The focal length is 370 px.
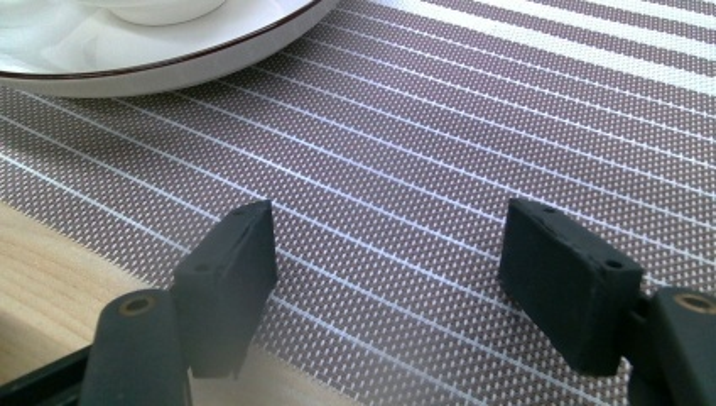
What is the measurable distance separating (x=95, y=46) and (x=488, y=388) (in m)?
0.186

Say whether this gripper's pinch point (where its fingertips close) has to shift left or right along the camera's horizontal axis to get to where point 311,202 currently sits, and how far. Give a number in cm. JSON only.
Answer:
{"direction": "left", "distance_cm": 2.4}

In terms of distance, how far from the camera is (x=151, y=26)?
15.7cm

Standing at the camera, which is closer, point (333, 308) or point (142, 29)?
point (333, 308)

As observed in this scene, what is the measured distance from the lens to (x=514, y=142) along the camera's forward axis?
13.0 cm

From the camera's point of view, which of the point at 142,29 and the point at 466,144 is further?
the point at 142,29

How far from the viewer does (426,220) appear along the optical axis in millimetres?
115

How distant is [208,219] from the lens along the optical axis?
0.116 m

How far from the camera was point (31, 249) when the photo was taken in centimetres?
11.1

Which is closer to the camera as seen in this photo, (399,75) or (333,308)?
(333,308)

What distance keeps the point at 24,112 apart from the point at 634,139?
22.8cm

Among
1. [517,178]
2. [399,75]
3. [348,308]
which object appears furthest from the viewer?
[399,75]

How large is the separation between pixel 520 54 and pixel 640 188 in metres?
0.071

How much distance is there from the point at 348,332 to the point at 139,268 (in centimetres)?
6.5

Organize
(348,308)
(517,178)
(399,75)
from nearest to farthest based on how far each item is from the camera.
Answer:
(348,308) → (517,178) → (399,75)

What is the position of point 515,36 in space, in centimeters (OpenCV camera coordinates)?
(7.0, -7.3, 16.0)

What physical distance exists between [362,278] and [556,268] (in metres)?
0.051

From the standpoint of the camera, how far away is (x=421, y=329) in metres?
0.099

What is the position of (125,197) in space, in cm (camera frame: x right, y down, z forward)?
(-7.6, -0.2, 12.0)

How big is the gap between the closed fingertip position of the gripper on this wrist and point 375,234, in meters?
0.005

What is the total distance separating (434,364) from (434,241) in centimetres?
3.5

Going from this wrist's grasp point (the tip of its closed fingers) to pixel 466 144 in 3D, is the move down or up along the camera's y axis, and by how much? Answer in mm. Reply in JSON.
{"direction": "up", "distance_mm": 27}

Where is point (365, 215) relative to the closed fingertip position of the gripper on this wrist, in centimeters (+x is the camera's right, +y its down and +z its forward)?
(-0.6, -0.2, 0.4)

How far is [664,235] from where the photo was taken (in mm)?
112

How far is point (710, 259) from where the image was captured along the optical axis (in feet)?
0.354

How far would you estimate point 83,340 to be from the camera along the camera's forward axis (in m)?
0.097

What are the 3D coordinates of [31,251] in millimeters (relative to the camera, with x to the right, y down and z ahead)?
(-100, 15, 111)
